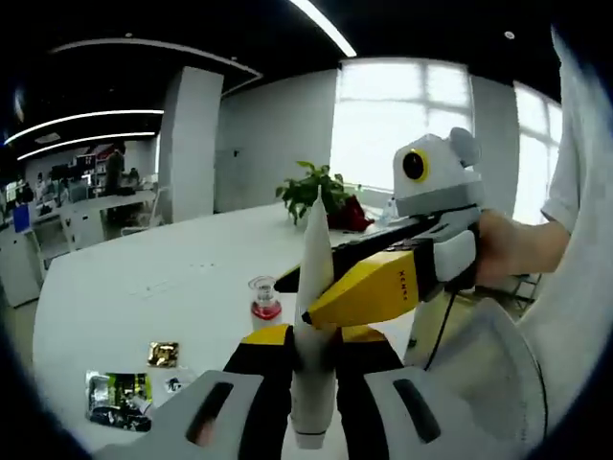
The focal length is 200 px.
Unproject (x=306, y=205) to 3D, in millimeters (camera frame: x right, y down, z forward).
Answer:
(-23, -123, 1025)

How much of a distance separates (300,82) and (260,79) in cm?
86.8

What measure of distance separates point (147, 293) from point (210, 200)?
9.201ft

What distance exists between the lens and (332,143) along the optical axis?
8.038 ft

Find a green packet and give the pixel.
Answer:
[117,398]

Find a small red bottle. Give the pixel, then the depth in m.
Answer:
(264, 299), 0.252 m

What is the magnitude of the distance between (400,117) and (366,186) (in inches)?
39.15

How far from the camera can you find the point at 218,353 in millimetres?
293

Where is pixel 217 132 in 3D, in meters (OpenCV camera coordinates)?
(-1.826, -1.912, 3.373)

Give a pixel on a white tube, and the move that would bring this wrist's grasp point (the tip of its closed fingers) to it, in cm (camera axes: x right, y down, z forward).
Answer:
(316, 249), offset (0.6, -4.1, -2.4)

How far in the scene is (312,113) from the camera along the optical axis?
8.100 feet

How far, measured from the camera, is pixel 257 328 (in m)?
0.26

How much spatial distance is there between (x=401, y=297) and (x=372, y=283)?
1.8 centimetres

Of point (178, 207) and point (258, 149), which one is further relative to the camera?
point (258, 149)

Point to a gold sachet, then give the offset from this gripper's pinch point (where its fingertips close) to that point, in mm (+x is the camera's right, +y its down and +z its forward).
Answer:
(163, 354), offset (-269, 178, 122)

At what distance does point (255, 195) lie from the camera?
320.4 centimetres

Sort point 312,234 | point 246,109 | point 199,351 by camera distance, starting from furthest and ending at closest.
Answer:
point 246,109
point 199,351
point 312,234

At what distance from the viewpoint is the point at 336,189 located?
3.363 feet

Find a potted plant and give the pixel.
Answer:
(321, 192)

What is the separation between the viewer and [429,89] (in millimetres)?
1698

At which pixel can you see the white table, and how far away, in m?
(144, 278), 0.452 m

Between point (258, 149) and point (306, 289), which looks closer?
point (306, 289)

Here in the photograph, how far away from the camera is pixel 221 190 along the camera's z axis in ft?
11.56
